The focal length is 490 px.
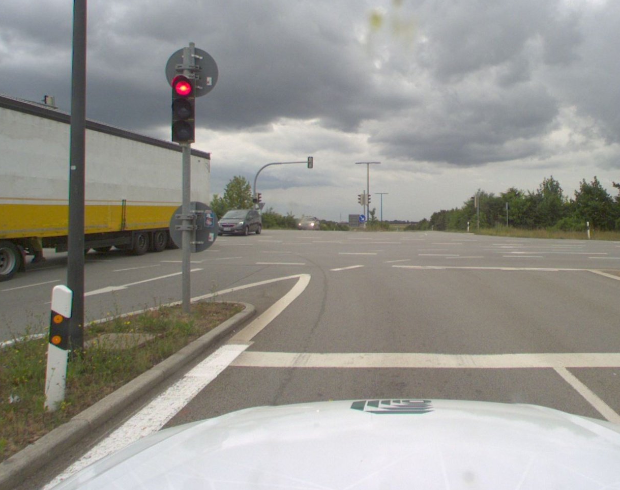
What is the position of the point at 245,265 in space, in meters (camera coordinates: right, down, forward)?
(-1.66, 0.54, 14.35)

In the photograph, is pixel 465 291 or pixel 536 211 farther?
pixel 536 211

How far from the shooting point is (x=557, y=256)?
16.4 meters

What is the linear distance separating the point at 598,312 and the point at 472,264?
7212 millimetres

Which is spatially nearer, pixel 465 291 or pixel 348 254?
pixel 465 291

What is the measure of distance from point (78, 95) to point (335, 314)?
436 cm

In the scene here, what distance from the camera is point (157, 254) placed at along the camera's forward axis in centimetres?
1847

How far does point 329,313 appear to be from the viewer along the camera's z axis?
7.65 m

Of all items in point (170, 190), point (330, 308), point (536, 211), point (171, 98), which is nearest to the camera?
point (171, 98)

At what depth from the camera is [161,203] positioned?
746 inches

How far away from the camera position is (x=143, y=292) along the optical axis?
10.1 m

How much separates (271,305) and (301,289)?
1775mm

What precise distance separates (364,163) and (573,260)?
34736 millimetres

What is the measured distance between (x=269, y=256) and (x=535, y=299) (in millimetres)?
10217

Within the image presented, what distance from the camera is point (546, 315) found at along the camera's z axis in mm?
6972

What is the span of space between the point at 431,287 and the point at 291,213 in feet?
192

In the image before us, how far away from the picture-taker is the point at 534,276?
11.4 meters

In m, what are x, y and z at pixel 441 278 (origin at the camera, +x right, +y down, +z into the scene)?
(3.18, 0.77, 11.43)

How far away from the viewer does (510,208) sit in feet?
152

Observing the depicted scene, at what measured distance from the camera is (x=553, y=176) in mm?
43523

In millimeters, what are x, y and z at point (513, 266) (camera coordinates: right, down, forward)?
(5813, 618, 13293)

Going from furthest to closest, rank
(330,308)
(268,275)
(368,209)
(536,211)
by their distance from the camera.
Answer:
(368,209), (536,211), (268,275), (330,308)

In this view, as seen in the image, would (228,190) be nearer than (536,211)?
No
